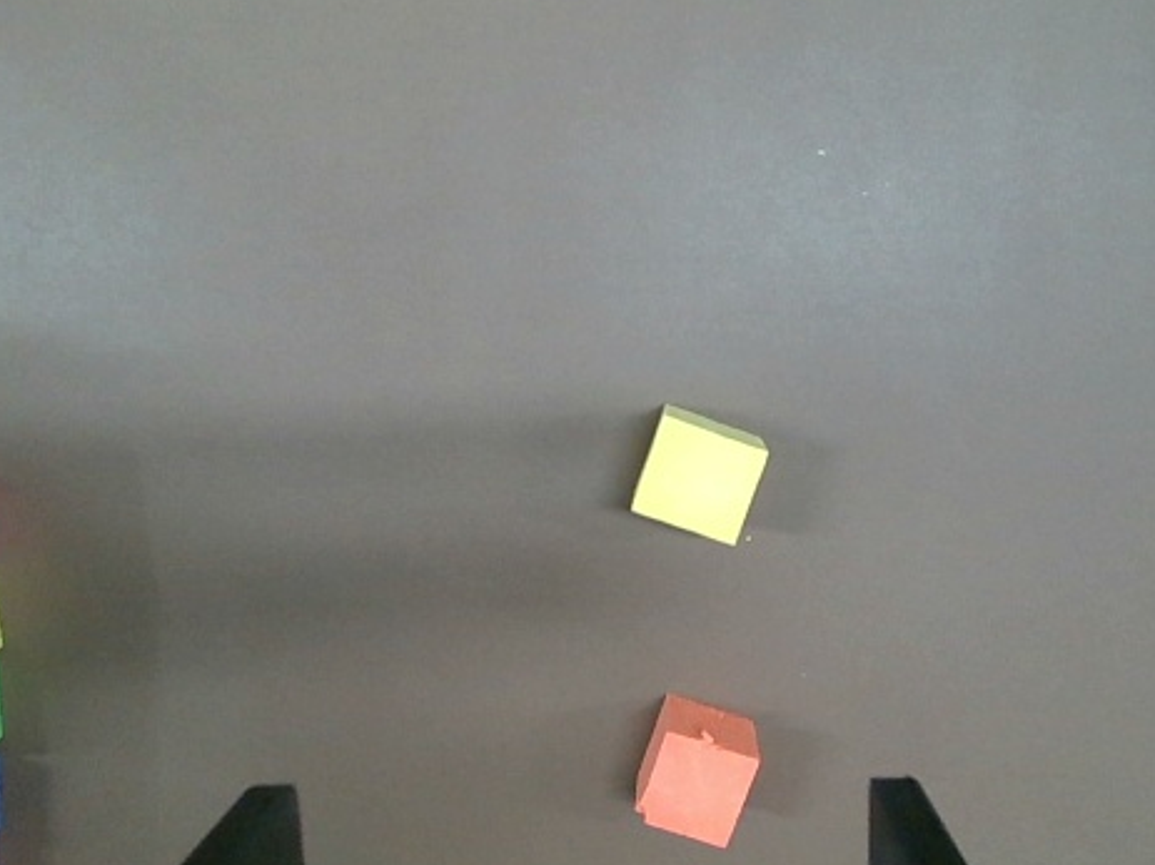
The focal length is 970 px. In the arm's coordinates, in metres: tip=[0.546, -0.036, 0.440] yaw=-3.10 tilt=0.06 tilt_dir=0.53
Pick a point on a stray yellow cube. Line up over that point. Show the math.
Stray yellow cube: at (704, 464)
Going straight down, the gripper lands at: (659, 452)
Offset right in the picture ≈ 0.025 m
Offset up in the picture ≈ -0.007 m
Picture right, in the arm's axes = (cos(yaw), sin(yaw)) = (cos(-3.10), sin(-3.10)) = (-0.999, -0.042)
Picture up, in the arm's axes = (-sin(yaw), cos(yaw)) = (0.042, -0.999)
Move = offset right × picture right + offset up × picture up = 0.025 × (-0.999, -0.042) + (-0.007) × (0.042, -0.999) = (-0.025, 0.006) m
Target = tip + move = (0.546, -0.036) + (-0.025, 0.006) = (0.521, -0.030) m
Distance to move = √((-0.025)² + 0.006²) = 0.026 m
Lined up before the move (within 0.02 m)? 0.026 ≥ 0.02, so no
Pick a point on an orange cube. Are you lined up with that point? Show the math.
Orange cube: at (699, 769)
Going straight down, the gripper lands at: (659, 452)
Offset right in the picture ≈ 0.022 m
Offset up in the picture ≈ -0.190 m
Picture right, in the arm's axes = (cos(yaw), sin(yaw)) = (cos(-3.10), sin(-3.10)) = (-0.999, -0.042)
Picture up, in the arm's axes = (-sin(yaw), cos(yaw)) = (0.042, -0.999)
Move = offset right × picture right + offset up × picture up = 0.022 × (-0.999, -0.042) + (-0.190) × (0.042, -0.999) = (-0.030, 0.189) m
Target = tip + move = (0.546, -0.036) + (-0.030, 0.189) = (0.516, 0.153) m
Distance to move = √((-0.030)² + 0.189²) = 0.191 m
Lined up (within 0.02 m)? 0.191 ≥ 0.02, so no
